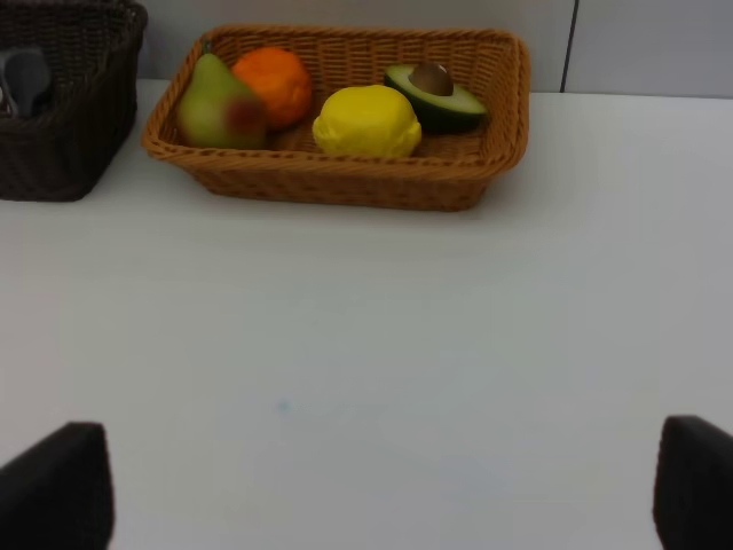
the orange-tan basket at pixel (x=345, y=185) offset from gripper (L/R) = 1.9 centimetres left.
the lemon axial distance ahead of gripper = 43.8 centimetres.
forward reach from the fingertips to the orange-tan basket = 42.3 centimetres.
